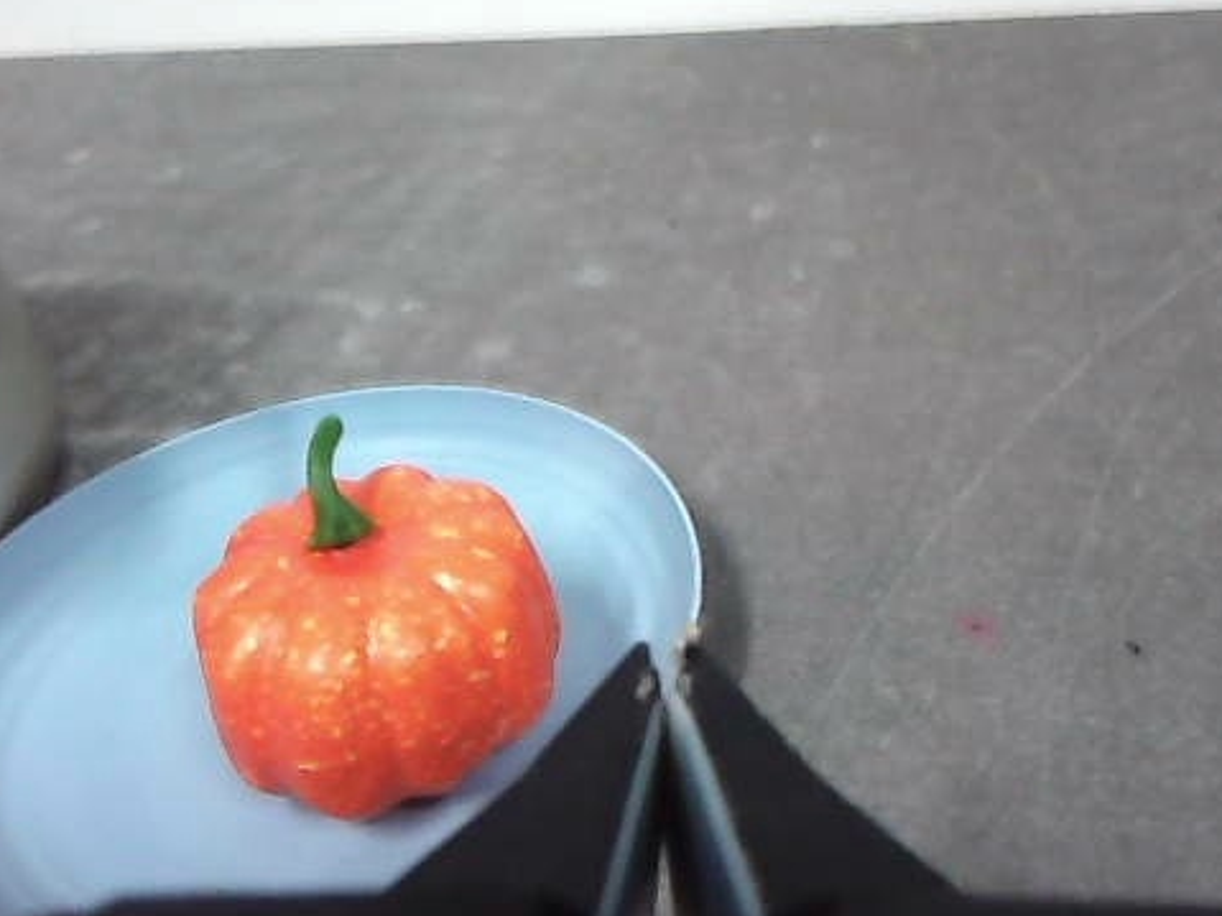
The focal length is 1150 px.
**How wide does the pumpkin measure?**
7.4cm

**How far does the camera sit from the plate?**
29.6cm

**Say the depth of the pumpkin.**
23.3cm

